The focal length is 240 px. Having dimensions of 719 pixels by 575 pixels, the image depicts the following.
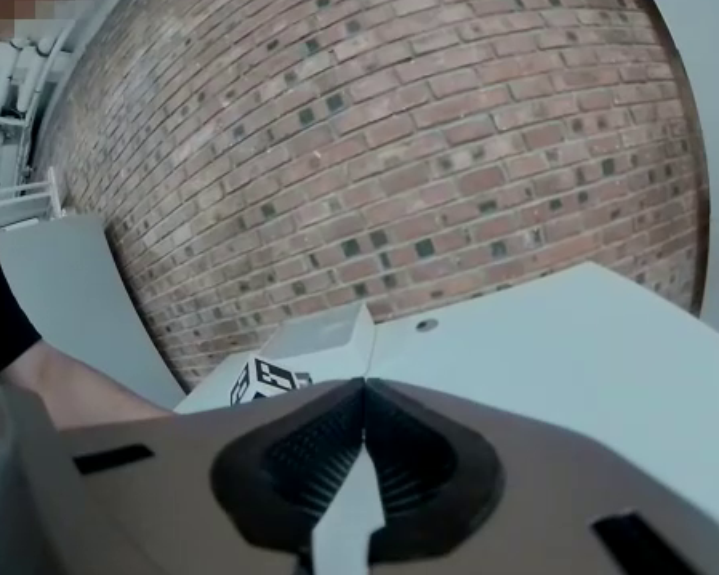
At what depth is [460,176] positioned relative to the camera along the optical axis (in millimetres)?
489

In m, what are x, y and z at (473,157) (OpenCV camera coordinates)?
(0.259, -0.292, 0.466)

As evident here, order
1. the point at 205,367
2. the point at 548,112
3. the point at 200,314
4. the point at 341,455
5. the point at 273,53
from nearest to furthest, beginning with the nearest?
the point at 341,455
the point at 548,112
the point at 273,53
the point at 200,314
the point at 205,367

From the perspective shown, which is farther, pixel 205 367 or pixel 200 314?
pixel 205 367

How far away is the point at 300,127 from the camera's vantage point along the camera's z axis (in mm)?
511

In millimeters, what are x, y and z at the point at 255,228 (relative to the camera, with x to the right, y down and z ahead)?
(-298, -164, 644)

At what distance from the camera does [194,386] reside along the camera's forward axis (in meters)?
1.04

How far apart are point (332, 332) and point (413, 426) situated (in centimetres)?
47.4

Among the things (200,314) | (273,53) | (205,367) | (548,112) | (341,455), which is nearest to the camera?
(341,455)

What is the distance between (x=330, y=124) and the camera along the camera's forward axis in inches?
19.52

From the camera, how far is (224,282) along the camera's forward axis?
29.19 inches

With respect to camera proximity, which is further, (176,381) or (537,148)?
(176,381)

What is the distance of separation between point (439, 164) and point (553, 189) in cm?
29.2

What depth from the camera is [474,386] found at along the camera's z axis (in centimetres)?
35.9

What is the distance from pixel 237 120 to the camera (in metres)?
0.53

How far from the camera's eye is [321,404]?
3.53 inches

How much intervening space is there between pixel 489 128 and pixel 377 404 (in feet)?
1.96

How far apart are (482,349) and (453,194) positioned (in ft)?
1.14

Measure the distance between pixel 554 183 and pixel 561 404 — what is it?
0.49 m

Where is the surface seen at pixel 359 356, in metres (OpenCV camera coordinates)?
(-0.001, 0.143, 0.495)

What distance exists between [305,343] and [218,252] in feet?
1.41

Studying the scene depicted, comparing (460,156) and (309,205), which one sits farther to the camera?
(309,205)

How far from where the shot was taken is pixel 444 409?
8.1cm
